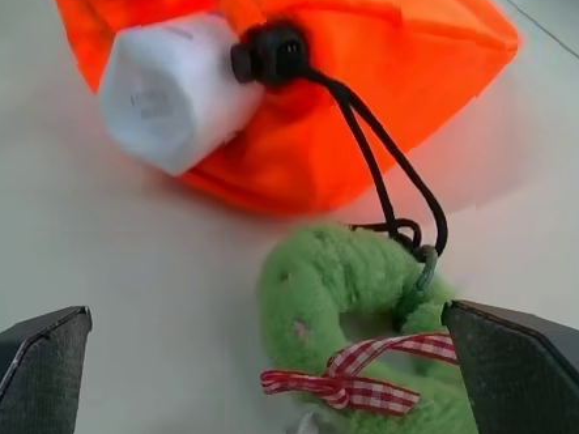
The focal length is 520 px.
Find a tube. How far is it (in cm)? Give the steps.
Position in the image: (165, 92)
Opposite edges: (109, 133), (231, 46)
Apparent size = √((231 − 109)² + (133 − 46)²) = 150 px
True size ≈ 4.4 cm
Depth = focal length × true size / apparent size = 520 × 4.4 / 150 = 15.3 cm
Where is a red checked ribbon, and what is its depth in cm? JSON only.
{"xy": [356, 381], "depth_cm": 12.3}
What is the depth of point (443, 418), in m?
0.119
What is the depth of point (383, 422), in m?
0.123
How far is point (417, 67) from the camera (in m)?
0.166
